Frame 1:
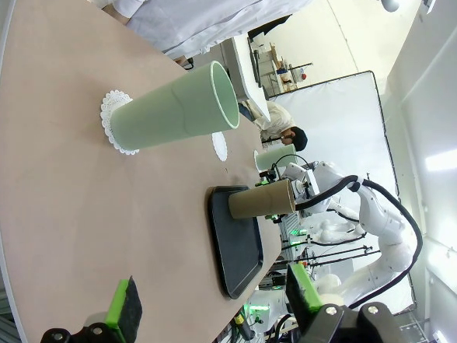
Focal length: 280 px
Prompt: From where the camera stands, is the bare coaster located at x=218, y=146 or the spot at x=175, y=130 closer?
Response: the spot at x=175, y=130

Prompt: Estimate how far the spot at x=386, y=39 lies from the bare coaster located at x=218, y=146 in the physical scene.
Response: 203.4 inches

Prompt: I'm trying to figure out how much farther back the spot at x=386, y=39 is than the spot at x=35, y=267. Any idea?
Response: 159.3 inches

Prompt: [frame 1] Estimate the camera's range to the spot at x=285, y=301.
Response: 41.2 inches

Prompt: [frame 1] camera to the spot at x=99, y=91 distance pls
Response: 13.6 inches

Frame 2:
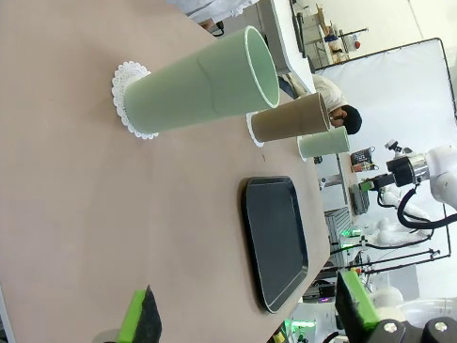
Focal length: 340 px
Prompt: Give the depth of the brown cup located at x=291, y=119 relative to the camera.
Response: 27.0 inches

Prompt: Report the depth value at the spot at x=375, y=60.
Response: 131.4 inches

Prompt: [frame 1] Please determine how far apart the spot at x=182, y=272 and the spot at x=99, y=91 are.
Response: 12.3 inches

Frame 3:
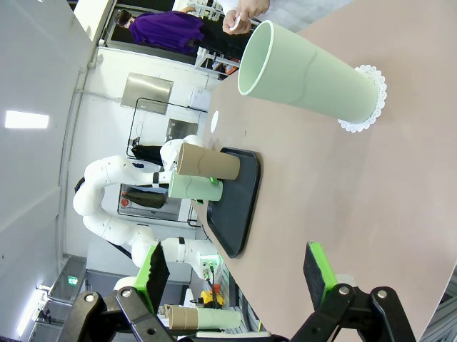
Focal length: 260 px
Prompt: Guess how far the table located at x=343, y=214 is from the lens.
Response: 12.3 inches

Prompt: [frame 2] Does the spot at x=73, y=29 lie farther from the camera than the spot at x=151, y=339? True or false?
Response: true

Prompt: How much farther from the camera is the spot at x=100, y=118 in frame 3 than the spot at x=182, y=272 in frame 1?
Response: 138.8 inches

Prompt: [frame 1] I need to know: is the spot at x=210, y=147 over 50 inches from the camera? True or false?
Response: false

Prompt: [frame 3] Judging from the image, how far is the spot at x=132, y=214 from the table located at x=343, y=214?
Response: 179.1 inches

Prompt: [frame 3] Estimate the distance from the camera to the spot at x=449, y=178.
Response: 7.0 inches

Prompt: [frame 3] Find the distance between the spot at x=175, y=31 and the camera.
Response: 80.7 inches

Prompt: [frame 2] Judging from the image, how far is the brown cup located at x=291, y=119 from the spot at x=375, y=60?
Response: 126.9 inches

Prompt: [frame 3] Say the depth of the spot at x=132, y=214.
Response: 172.7 inches

